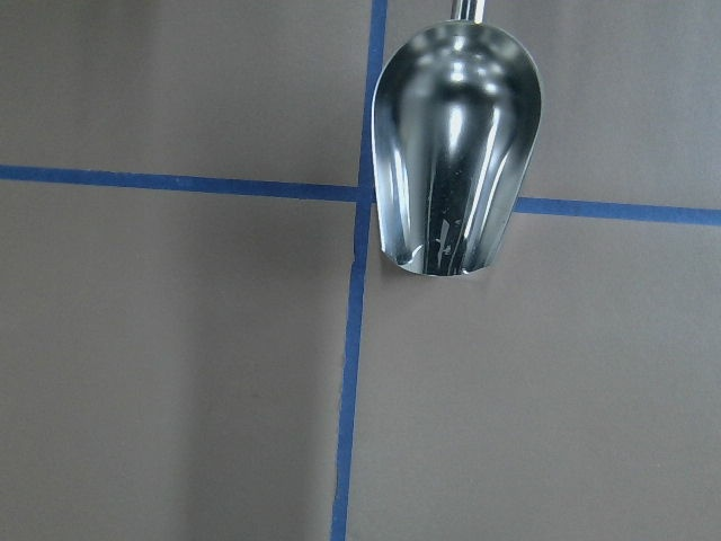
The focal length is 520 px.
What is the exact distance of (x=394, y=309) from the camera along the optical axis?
34.7 centimetres

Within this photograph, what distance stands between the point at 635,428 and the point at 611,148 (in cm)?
18.3

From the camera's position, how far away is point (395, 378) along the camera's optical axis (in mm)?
347

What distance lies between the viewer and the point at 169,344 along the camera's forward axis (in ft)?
1.167

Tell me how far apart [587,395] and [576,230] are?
0.108m

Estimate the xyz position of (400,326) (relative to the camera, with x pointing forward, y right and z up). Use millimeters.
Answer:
(347, 26, -38)

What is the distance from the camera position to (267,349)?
352mm

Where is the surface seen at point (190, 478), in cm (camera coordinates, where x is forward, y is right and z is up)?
(35.7, -11.7, -14.4)

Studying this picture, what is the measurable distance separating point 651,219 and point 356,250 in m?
0.192

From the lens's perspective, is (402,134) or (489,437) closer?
(402,134)

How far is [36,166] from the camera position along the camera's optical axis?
359 millimetres

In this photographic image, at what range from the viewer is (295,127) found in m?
0.348

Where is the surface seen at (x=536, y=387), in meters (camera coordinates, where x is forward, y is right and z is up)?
(0.342, 0.115, -0.078)

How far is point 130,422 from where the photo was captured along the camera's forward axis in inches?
14.10

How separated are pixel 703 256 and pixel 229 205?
0.312 meters

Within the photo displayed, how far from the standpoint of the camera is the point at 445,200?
1.044ft

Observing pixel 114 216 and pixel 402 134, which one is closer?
pixel 402 134

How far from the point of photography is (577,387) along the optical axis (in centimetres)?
34.1

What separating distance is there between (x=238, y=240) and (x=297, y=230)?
41 millimetres
